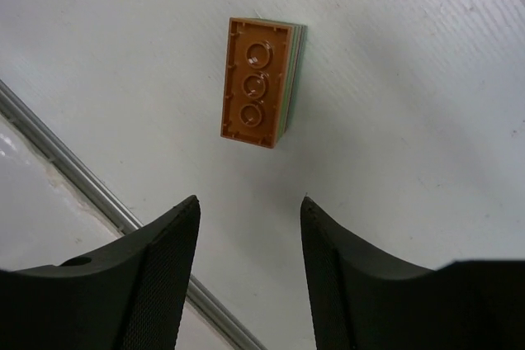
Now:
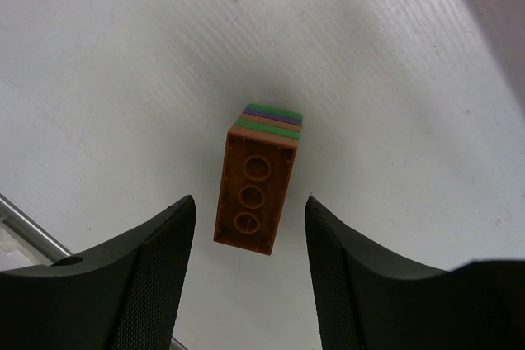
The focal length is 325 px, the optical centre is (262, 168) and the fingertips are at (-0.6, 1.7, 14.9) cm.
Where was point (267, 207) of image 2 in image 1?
[267, 95]
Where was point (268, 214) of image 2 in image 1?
[269, 103]
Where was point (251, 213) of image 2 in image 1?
[253, 104]
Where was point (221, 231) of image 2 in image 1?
[227, 125]
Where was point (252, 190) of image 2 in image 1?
[254, 79]
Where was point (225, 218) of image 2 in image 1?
[231, 111]
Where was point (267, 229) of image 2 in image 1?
[269, 119]
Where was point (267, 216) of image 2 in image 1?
[268, 106]
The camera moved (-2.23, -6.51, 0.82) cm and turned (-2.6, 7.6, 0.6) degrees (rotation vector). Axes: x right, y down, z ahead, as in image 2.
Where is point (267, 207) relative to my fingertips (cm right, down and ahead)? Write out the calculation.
In image 1: (267, 95)
Lens distortion: small
With the camera's turn undone = (267, 95) rotated by (2.6, -7.6, -0.6) degrees = (223, 79)
Parallax in y = 79 − 207 = -128 px
Pixels from centre = 79 − 168 = -89 px
Depth = (focal length × move down − pixels from centre × move ahead) / parallax = (325 × (-6.51) − (-89) × 0.82) / (-128) = (-2115.75 − (-72.98)) / (-128) = -2042.77 / (-128) = 16.0 cm
Right of the camera = (x − centre x) × depth / focal length = (267 − 262) × 16.0 / 325 = 0.2 cm
Down from the camera = (y − centre y) × depth / focal length = (207 − 168) × 16.0 / 325 = 1.9 cm
Offset = (right, down, depth) − fingertips = (0.2, 1.9, 16.0) − (-0.6, 1.7, 14.9) = (0.8, 0.2, 1.1) cm
Would closing now pinch that exact spot? yes
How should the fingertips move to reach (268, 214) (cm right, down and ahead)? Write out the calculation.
In image 1: (269, 103)
Lens distortion: small
With the camera's turn undone = (269, 103) rotated by (2.6, -7.6, -0.6) degrees = (225, 87)
Parallax in y = 87 − 214 = -127 px
Pixels from centre = 87 − 168 = -81 px
Depth = (focal length × move down − pixels from centre × move ahead) / parallax = (325 × (-6.51) − (-81) × 0.82) / (-127) = (-2115.75 − (-66.42)) / (-127) = -2049.33 / (-127) = 16.1 cm
Right of the camera = (x − centre x) × depth / focal length = (268 − 262) × 16.1 / 325 = 0.3 cm
Down from the camera = (y − centre y) × depth / focal length = (214 − 168) × 16.1 / 325 = 2.3 cm
Offset = (right, down, depth) − fingertips = (0.3, 2.3, 16.1) − (-0.6, 1.7, 14.9) = (0.9, 0.6, 1.2) cm
Would closing now pinch that exact spot? maybe
